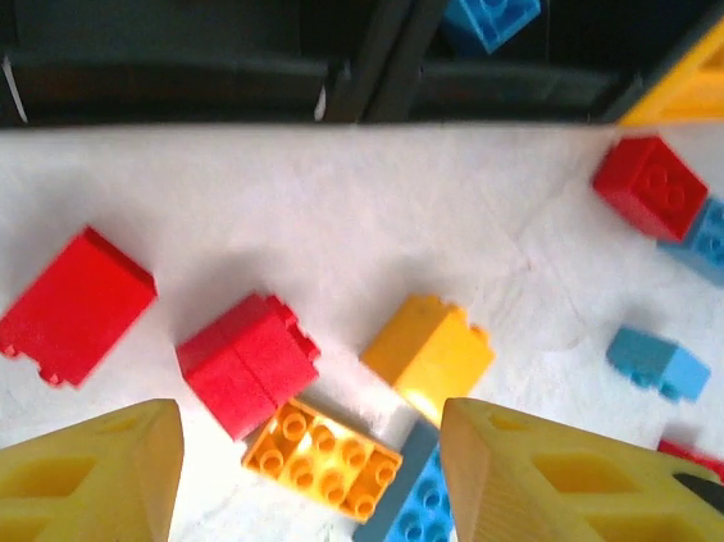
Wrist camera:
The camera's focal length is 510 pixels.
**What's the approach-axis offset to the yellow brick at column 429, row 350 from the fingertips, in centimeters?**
Roughly 8.9 cm.

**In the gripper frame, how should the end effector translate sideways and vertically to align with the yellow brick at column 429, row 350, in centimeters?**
You'd move 4.8 cm to the right and 5.4 cm down.

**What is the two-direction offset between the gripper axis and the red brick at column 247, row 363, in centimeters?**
The in-plane displacement from the gripper axis to the red brick at column 247, row 363 amounts to 2.1 cm to the left and 4.3 cm down.

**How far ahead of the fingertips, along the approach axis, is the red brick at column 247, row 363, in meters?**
0.068 m or so.

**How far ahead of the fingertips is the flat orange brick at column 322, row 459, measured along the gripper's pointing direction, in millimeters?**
I'd say 73 mm.

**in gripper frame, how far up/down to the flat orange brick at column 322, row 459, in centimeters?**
Move 9.6 cm down.

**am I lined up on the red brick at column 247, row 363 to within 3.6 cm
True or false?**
False

